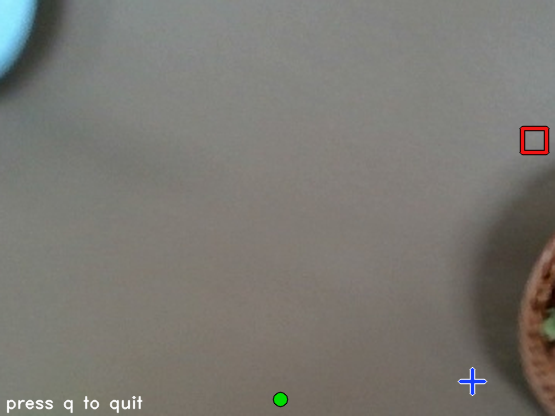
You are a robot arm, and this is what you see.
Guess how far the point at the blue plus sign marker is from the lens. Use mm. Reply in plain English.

That's 500mm.

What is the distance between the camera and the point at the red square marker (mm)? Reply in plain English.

Depth: 448mm.

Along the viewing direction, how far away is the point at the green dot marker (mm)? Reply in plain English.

It's about 533mm away.

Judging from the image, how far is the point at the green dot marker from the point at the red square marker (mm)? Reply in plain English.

approx 312mm

